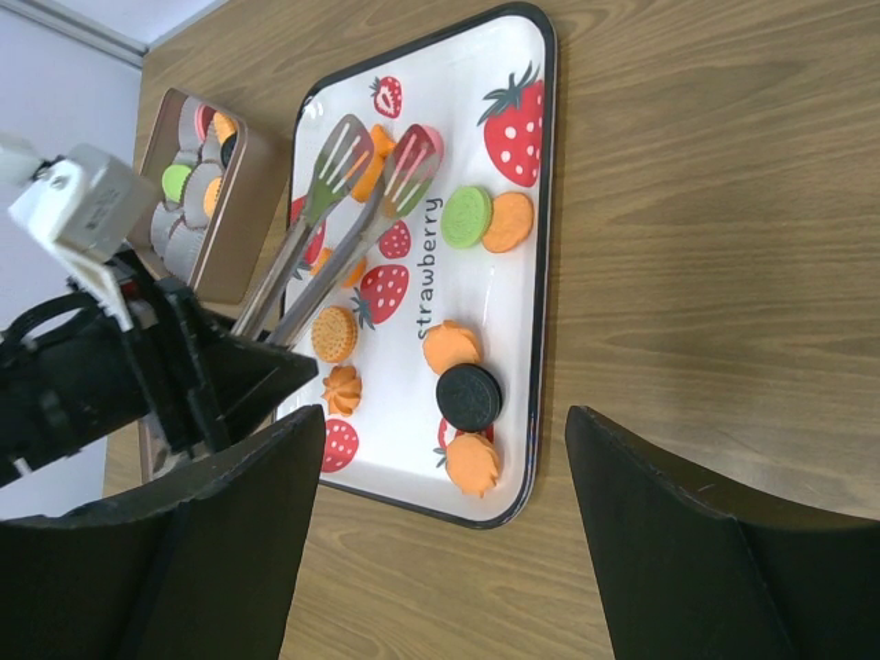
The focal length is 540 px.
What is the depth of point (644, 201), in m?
0.316
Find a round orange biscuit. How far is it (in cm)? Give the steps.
Position in the image: (334, 329)
Opposite edges: (334, 307), (334, 362)
Span in the image = 362 - 307 = 55 px
Physical span ≈ 4.6 cm
Distance = focal length × physical span / span in the image = 540 × 4.6 / 55 = 45.2 cm
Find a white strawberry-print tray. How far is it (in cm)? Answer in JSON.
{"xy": [475, 81], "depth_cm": 39.4}
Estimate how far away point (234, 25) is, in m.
0.622
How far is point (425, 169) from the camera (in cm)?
40.6
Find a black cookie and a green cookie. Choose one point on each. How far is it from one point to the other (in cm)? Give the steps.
Black cookie: at (469, 391), depth ≈ 35.2 cm
Green cookie: at (465, 219), depth ≈ 37.6 cm
Offset across the image ≈ 11.7 cm
Depth offset = 37.6 - 35.2 = 2.4 cm
Total distance = √(offset across the image² + depth offset²) = √(11.7² + 2.4²) = 11.9 cm
